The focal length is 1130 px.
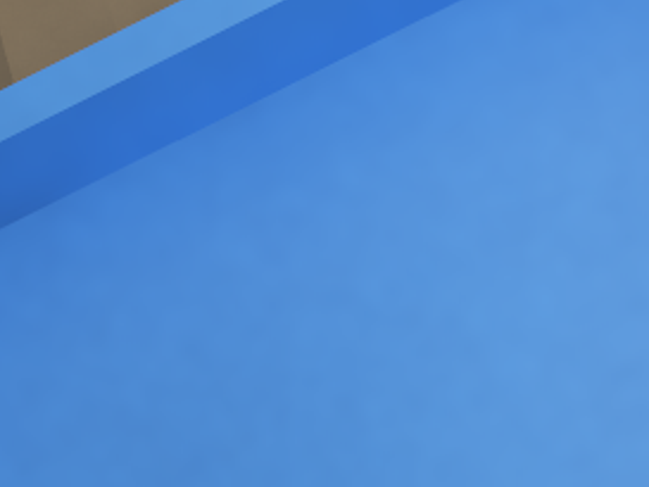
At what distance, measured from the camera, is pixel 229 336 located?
0.785ft

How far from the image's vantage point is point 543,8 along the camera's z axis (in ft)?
0.780

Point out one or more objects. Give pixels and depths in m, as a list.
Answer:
- bin (469, 409): 0.233 m

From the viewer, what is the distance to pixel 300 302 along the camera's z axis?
0.782 ft

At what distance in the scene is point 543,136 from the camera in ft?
0.773

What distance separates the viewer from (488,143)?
0.237 m

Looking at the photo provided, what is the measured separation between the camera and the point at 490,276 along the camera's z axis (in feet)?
0.770
